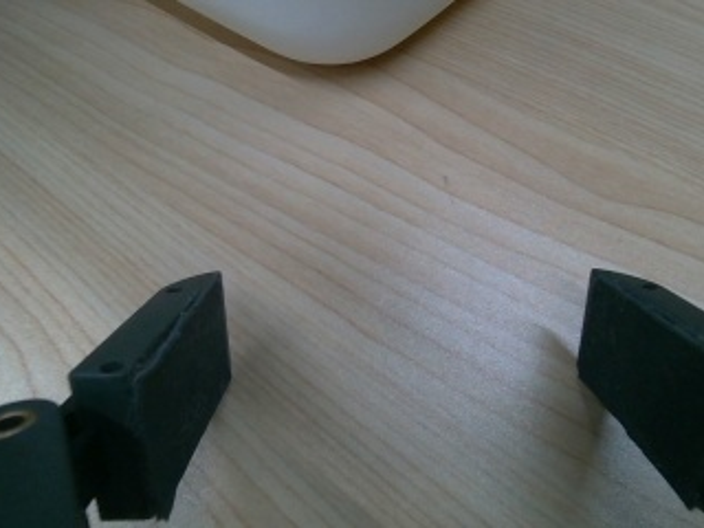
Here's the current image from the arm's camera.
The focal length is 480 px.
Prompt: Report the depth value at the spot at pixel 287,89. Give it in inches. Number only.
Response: 5.7

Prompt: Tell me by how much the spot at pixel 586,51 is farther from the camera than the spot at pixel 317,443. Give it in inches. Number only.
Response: 2.3

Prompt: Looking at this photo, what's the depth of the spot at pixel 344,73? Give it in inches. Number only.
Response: 5.8

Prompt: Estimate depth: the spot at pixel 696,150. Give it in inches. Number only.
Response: 5.2

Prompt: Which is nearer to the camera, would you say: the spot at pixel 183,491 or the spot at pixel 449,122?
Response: spot at pixel 183,491

